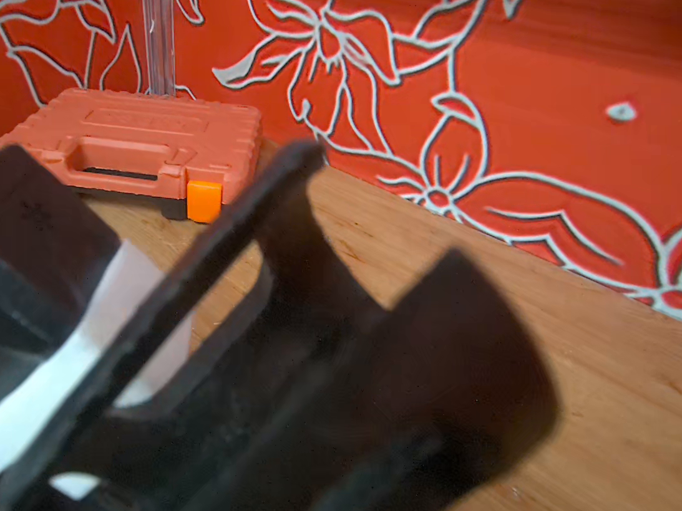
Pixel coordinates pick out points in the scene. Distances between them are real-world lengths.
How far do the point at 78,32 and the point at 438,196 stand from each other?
1.841ft

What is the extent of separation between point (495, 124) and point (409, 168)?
0.103 meters

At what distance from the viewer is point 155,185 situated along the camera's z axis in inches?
15.35

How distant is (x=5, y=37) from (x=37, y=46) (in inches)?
1.70

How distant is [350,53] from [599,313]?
372 mm

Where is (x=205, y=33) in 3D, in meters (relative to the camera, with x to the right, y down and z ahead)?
(-0.216, -0.329, 0.644)

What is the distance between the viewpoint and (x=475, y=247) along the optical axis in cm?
49.0

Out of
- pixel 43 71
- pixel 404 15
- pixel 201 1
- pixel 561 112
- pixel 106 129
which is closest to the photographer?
pixel 106 129

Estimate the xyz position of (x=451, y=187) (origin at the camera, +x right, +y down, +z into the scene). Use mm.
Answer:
(123, -75, 549)

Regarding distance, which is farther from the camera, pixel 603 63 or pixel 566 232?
pixel 566 232

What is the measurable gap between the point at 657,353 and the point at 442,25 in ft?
1.130

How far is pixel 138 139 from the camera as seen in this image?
1.379 ft

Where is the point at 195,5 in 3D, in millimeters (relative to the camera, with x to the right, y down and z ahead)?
(-229, -367, 635)

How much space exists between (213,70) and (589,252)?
1.830 ft

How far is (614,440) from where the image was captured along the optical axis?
0.332 m

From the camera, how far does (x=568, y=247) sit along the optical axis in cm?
51.3

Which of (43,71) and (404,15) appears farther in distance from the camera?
(43,71)

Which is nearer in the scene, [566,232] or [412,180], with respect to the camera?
[566,232]

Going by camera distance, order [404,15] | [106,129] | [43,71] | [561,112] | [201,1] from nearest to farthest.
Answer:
[106,129] < [561,112] < [404,15] < [43,71] < [201,1]

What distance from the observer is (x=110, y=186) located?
385 mm

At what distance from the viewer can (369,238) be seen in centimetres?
46.3

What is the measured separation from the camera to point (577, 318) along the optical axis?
1.403 ft

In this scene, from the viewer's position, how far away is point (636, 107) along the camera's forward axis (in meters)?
0.444
